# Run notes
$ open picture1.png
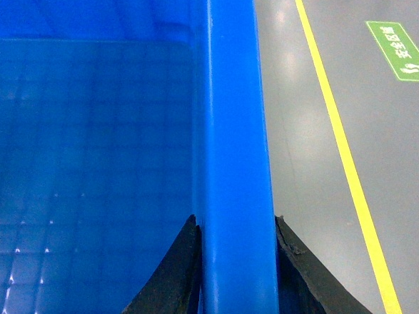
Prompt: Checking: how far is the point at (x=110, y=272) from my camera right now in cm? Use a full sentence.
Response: Along the camera's viewing axis, the point at (x=110, y=272) is 20.6 centimetres out.

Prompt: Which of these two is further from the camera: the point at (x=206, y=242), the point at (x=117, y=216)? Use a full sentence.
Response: When the point at (x=206, y=242) and the point at (x=117, y=216) are compared by camera distance, the farther is the point at (x=117, y=216).

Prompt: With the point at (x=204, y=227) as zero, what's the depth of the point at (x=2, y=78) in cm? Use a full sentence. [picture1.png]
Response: The depth of the point at (x=2, y=78) exceeds that of the point at (x=204, y=227) by 17.8 centimetres.

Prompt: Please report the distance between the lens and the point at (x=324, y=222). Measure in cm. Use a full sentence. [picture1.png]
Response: The point at (x=324, y=222) is at a depth of 115.2 centimetres.

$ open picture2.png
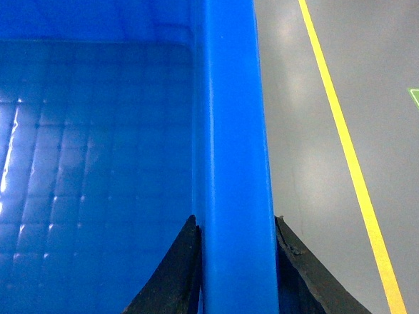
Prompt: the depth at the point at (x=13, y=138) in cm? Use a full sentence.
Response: The picture puts the point at (x=13, y=138) at a depth of 23.7 centimetres.

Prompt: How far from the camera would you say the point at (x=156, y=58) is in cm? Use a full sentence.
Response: Along the camera's viewing axis, the point at (x=156, y=58) is 26.1 centimetres out.

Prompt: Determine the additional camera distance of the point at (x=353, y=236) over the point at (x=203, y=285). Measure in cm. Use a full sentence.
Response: The distance from the camera to the point at (x=353, y=236) minus the distance to the point at (x=203, y=285) comes out to 107.1 centimetres.

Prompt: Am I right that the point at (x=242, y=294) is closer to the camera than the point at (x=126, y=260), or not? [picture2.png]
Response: Yep

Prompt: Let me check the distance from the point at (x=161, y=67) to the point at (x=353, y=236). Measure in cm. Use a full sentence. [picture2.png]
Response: The direct distance between the point at (x=161, y=67) and the point at (x=353, y=236) works out to 115.5 centimetres.

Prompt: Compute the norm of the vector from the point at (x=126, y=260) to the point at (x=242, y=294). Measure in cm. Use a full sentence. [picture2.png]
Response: The direct distance between the point at (x=126, y=260) and the point at (x=242, y=294) works out to 16.3 centimetres.

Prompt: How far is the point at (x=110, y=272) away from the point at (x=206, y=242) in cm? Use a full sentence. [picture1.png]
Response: In the real scene, the point at (x=110, y=272) and the point at (x=206, y=242) are separated by 16.2 centimetres, point to point.

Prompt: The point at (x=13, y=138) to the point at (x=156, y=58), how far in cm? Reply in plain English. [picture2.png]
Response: Straight-line distance, the point at (x=13, y=138) to the point at (x=156, y=58): 13.8 centimetres.

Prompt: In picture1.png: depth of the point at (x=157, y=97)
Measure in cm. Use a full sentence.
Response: Relative to the camera, the point at (x=157, y=97) sits at a depth of 25.4 centimetres.

